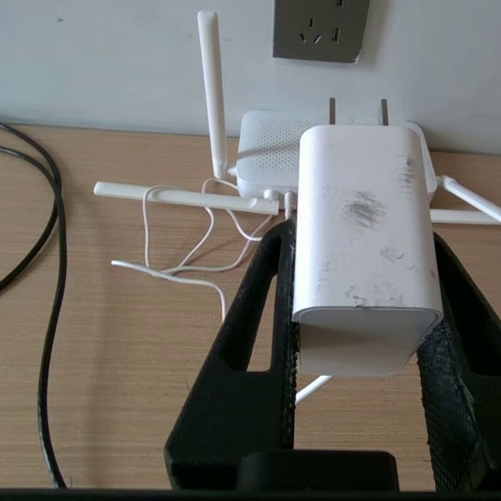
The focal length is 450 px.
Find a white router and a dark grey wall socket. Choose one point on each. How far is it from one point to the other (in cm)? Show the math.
White router: pixel (268, 157), depth ≈ 46.4 cm
Dark grey wall socket: pixel (321, 29), depth ≈ 43.1 cm
Gap across the image ≈ 12.8 cm
Depth gap = 46.4 - 43.1 = 3.3 cm
Straight-line distance = √(gap across the image² + depth gap²) = √(12.8² + 3.3²) = 13.2 cm
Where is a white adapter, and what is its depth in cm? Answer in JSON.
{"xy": [364, 229], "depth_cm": 8.3}
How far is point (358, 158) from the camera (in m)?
0.091
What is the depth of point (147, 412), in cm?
33.4
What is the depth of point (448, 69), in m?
0.469
